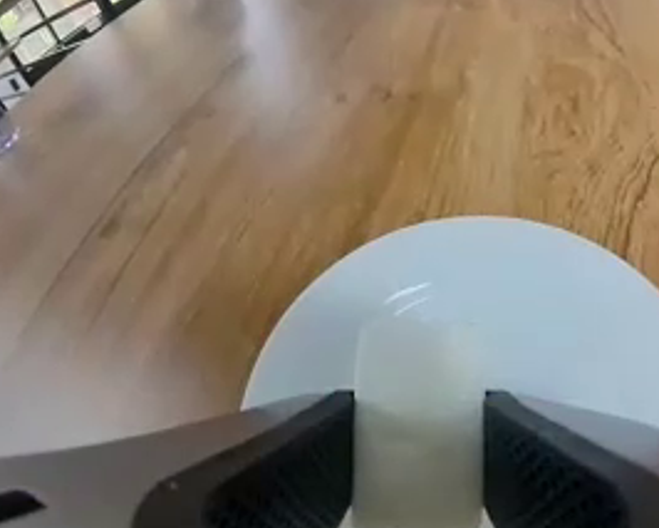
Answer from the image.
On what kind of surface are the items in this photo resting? The items are resting on a brown surface with a visible wood grain.
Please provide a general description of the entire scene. Two dark gripper fingers hold a pale, whitish object above a round white plate. The plate rests on a brown surface with a wood-grain pattern, which reflects some light. Part of a dark, grid-like structure with bright gaps is visible in the upper left corner.
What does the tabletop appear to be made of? Wood, or a wood-look material.
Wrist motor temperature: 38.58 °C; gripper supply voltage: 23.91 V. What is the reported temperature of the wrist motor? 38.58 °C
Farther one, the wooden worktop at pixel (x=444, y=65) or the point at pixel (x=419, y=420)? The wooden worktop.
